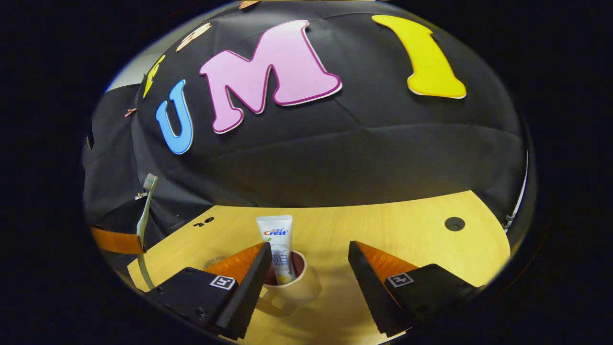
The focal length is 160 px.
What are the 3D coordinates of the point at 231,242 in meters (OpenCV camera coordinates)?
(-0.221, 0.218, 0.372)

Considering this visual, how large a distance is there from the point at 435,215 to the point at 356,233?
0.194 metres

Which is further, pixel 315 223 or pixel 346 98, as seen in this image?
pixel 315 223

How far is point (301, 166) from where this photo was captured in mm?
390

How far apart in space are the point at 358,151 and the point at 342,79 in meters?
0.183

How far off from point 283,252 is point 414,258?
21.5 centimetres

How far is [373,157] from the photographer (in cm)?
32.3

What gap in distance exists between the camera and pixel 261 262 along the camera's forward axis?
4.01 inches

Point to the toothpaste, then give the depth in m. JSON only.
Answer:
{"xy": [278, 244], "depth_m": 0.166}

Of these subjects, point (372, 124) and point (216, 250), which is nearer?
point (372, 124)

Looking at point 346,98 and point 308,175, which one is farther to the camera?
point 308,175

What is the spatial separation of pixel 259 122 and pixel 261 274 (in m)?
0.354

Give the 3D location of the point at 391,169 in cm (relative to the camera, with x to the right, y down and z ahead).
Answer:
(19.9, -1.9, 32.4)

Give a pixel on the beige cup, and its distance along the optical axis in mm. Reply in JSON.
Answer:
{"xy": [294, 285], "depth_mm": 132}

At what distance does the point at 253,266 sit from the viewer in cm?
9.2

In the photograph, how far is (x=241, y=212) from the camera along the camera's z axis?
0.573 metres

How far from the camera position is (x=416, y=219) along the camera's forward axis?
26.3cm

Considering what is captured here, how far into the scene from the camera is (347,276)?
19.8 centimetres

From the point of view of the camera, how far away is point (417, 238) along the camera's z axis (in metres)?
0.213
